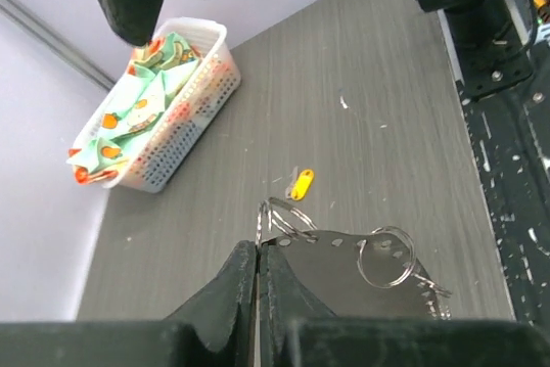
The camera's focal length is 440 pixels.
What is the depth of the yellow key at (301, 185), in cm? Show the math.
Real size ≈ 4.8 cm
Edge pixels: (294, 200), (309, 170)
Apparent size = √((309 - 294)² + (200 - 170)²) = 34 px
Distance from the camera = focal length · real size / apparent size = 440 · 4.8 / 34 = 62.1 cm
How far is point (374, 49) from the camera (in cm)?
66.3
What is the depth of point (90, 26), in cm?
94.1
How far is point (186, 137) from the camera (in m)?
0.799
